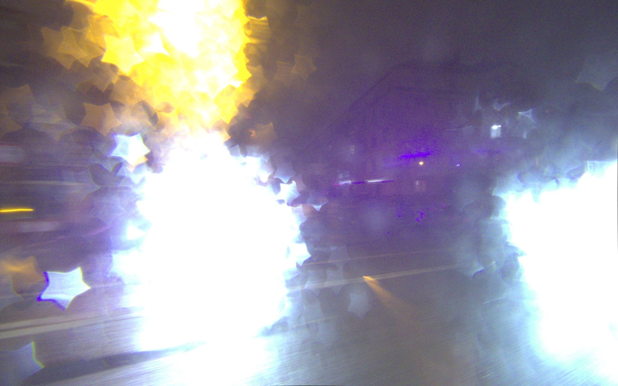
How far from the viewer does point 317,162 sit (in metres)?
17.0

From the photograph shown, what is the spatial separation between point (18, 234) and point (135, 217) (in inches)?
109

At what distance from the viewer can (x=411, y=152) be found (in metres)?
36.1

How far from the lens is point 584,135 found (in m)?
19.3

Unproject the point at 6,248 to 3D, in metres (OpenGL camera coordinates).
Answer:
(-7.56, -1.27, -7.86)

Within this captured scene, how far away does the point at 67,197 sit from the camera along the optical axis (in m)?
9.79

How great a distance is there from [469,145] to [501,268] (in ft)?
115

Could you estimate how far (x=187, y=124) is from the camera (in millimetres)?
23213

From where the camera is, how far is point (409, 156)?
35955mm

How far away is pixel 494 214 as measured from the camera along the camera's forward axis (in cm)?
1872

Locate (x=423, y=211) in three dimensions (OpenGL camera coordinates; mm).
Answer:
(5963, -806, -16875)

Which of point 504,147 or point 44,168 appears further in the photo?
point 504,147

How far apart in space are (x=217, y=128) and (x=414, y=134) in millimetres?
22052

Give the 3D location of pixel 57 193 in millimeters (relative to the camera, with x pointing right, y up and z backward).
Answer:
(-7629, 41, -9522)

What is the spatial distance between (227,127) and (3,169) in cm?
1413

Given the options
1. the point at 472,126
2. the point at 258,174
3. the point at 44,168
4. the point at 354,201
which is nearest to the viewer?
the point at 44,168

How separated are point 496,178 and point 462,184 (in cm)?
1378

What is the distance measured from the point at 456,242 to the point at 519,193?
31004mm

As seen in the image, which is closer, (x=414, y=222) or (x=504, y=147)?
(x=414, y=222)

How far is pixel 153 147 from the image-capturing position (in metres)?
22.9

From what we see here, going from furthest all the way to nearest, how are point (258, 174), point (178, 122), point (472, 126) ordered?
point (258, 174) > point (472, 126) > point (178, 122)

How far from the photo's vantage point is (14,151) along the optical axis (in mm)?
8151

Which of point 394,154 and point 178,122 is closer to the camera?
point 178,122
